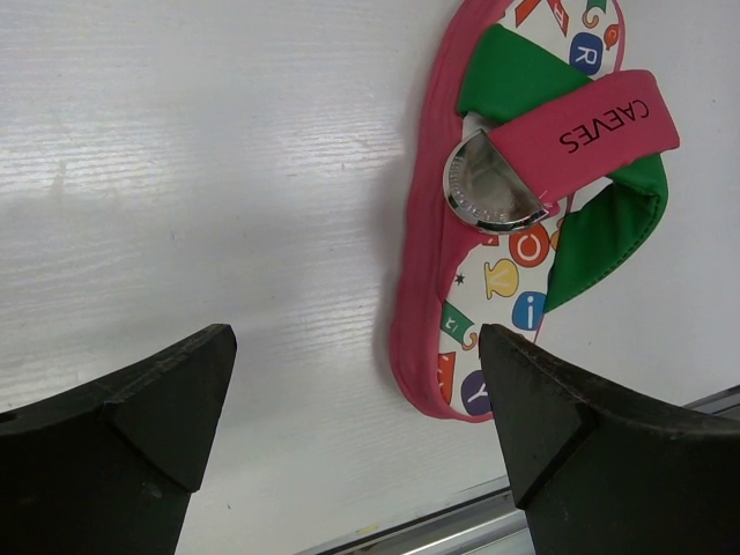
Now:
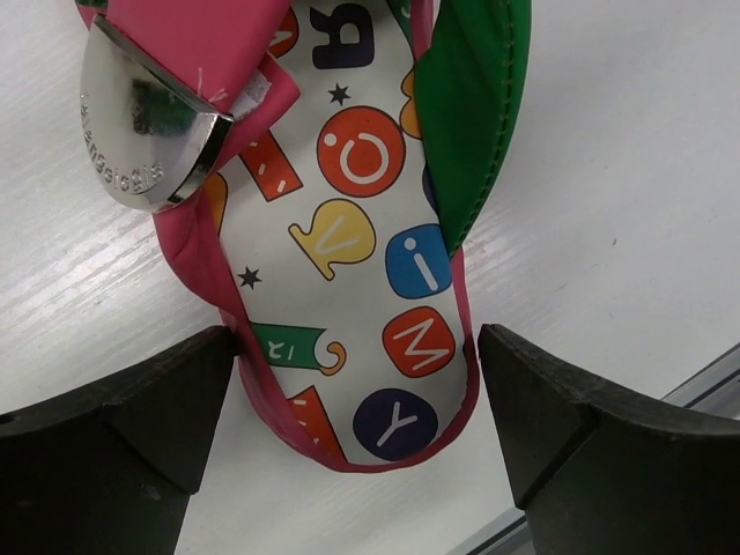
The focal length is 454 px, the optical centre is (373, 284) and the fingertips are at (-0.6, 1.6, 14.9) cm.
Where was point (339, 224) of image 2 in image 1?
[505, 273]
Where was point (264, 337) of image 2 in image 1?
[448, 313]
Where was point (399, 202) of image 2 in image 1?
[534, 276]
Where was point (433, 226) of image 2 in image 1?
[543, 295]
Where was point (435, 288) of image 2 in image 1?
[530, 327]
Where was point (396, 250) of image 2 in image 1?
[522, 299]
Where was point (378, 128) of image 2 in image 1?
[540, 236]
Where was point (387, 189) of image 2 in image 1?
[532, 267]
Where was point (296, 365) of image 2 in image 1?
[453, 336]
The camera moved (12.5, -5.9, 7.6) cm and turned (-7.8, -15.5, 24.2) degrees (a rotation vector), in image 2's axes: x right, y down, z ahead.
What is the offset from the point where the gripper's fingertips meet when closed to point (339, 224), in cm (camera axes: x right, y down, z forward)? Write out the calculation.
In image 1: (505, 273)
Lens distortion: small
With the camera's turn undone = (505, 273) rotated by (7.8, 15.5, -24.2) degrees = (621, 117)
Shift in x = 621 - 339 = 282 px
Pixels from centre = 621 - 373 = 248 px
Depth = (focal length · move right - pixels from centre · move ahead) / shift = (454 · 12.5 - 248 · 7.6) / 282 = (5675 - 1884.8) / 282 = 3790.2 / 282 = 13.4 cm
Right of the camera = (x - centre x) · depth / focal length = (339 - 373) · 13.4 / 454 = -1.0 cm
Down from the camera = (y - centre y) · depth / focal length = (224 - 284) · 13.4 / 454 = -1.8 cm
Offset = (right, down, depth) - fingertips = (-1.0, -1.8, 13.4) - (-0.6, 1.6, 14.9) = (-0.4, -3.4, -1.5) cm
Would closing now pinch that exact spot? no
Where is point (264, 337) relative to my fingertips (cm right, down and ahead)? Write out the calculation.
In image 1: (448, 313)
Lens distortion: small
With the camera's turn undone = (448, 313) rotated by (7.8, 15.5, -24.2) degrees = (573, 189)
Shift in x = 573 - 264 = 309 px
Pixels from centre = 573 - 373 = 200 px
Depth = (focal length · move right - pixels from centre · move ahead) / shift = (454 · 12.5 - 200 · 7.6) / 309 = (5675 - 1520) / 309 = 4155 / 309 = 13.4 cm
Right of the camera = (x - centre x) · depth / focal length = (264 - 373) · 13.4 / 454 = -3.2 cm
Down from the camera = (y - centre y) · depth / focal length = (337 - 284) · 13.4 / 454 = 1.6 cm
Offset = (right, down, depth) - fingertips = (-3.2, 1.6, 13.4) - (-0.6, 1.6, 14.9) = (-2.6, 0.0, -1.5) cm
Would closing now pinch that exact spot? maybe
